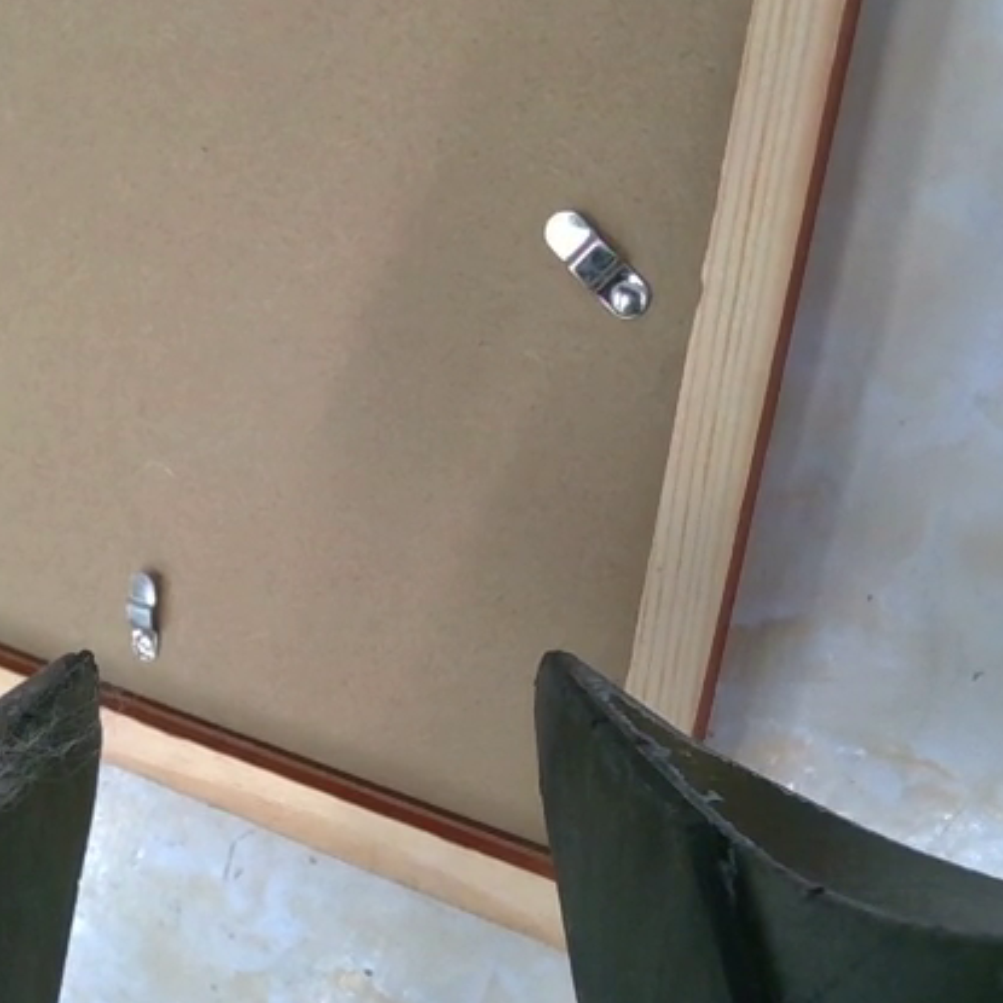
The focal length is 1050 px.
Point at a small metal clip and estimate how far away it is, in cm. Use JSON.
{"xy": [590, 259], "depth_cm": 19.8}
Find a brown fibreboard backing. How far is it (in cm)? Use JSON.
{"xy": [49, 250], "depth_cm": 26.3}
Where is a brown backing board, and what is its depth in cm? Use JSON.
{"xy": [385, 830], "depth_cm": 22.4}
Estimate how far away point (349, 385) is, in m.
0.228
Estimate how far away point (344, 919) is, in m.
0.256
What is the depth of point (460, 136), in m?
0.207
